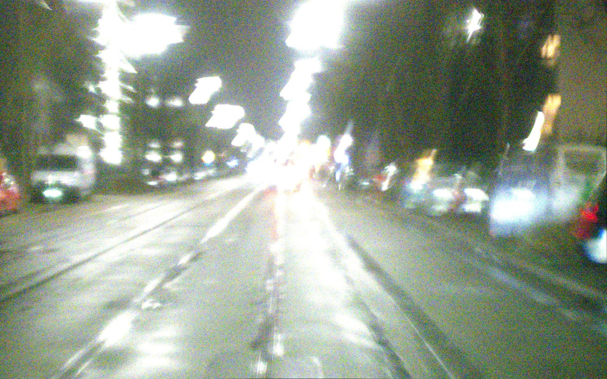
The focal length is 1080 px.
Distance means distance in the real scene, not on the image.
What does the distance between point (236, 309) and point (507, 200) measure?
13672mm

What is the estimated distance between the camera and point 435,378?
804cm

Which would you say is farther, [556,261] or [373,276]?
[556,261]

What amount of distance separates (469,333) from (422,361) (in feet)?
4.64

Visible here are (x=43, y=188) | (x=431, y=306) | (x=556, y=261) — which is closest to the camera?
(x=431, y=306)

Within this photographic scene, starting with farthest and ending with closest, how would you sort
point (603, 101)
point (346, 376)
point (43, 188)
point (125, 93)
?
point (125, 93) → point (603, 101) → point (43, 188) → point (346, 376)

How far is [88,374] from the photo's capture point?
27.3ft

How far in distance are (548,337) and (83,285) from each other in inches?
238

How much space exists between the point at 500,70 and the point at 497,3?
3401 millimetres

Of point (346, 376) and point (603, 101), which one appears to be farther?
point (603, 101)

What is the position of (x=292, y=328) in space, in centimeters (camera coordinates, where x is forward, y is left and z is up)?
(1017, 9, -133)

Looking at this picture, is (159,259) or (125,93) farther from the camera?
(125,93)

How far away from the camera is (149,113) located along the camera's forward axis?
7183 centimetres

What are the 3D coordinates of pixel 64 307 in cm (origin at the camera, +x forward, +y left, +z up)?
(1182, 258, -132)

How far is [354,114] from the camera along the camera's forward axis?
74.3 m

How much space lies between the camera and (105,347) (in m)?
9.14

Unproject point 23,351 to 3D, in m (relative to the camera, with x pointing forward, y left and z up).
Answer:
(8.77, 2.25, -1.33)

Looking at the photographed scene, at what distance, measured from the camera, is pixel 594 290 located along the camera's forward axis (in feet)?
44.5

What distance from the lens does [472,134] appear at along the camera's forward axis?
65.4 metres

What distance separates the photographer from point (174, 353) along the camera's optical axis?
29.2 ft

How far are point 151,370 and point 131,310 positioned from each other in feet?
11.9

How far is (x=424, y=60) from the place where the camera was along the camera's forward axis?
4876 cm

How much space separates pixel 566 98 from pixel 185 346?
4693cm
